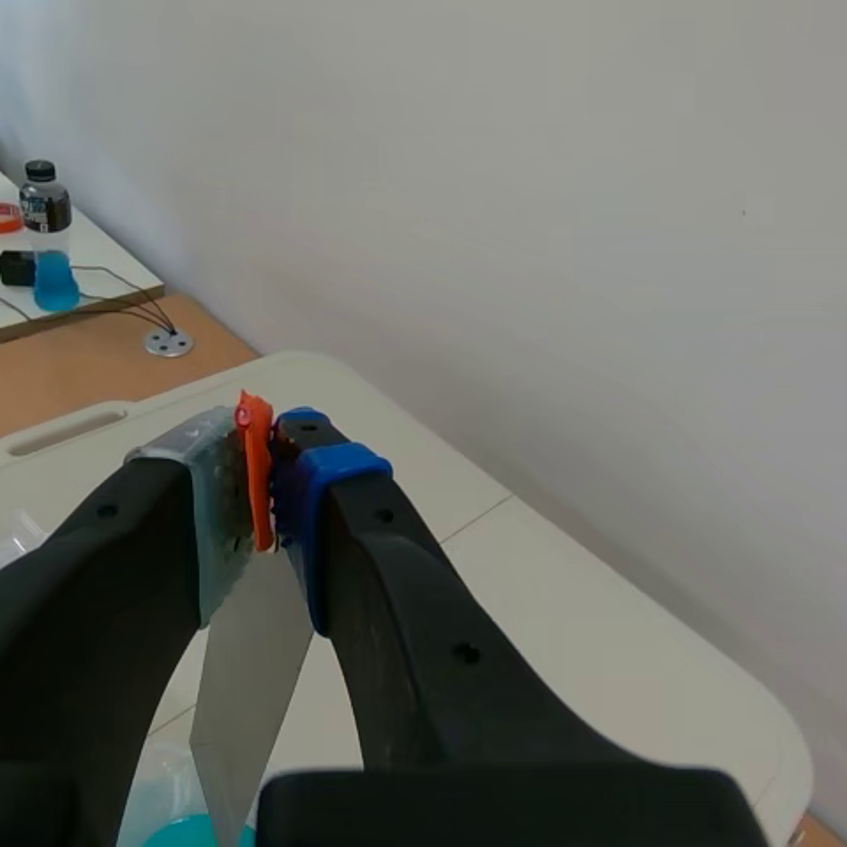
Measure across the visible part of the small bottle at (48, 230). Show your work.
Real size: about 22.7 cm
Endpoints: (40, 162), (58, 310)
Apparent size = sqrt((58 - 40)^2 + (310 - 162)^2) = 149 px
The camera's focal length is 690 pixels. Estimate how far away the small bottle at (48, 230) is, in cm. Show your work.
Distance from the camera = focal length * real size / apparent size = 690 * 22.7 / 149 = 105.1 cm
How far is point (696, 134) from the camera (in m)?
0.521
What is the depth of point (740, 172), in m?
0.508
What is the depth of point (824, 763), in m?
0.620
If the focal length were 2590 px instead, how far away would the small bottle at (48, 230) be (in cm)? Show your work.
Distance from the camera = focal length * real size / apparent size = 2590 * 22.7 / 149 = 394.6 cm
